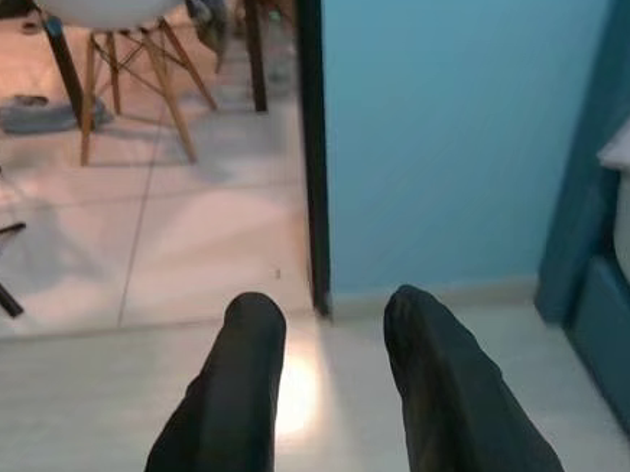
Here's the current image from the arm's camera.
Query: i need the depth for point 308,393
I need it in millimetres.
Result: 1018 mm.
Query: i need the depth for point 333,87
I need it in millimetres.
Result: 882 mm.
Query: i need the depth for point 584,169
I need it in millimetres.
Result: 950 mm.
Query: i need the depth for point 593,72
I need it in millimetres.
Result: 914 mm.
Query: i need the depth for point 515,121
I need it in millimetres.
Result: 949 mm.
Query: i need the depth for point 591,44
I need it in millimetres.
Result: 890 mm.
